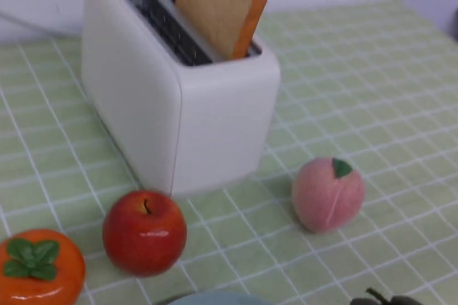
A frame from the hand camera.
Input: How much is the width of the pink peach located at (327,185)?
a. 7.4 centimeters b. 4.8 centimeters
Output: a.
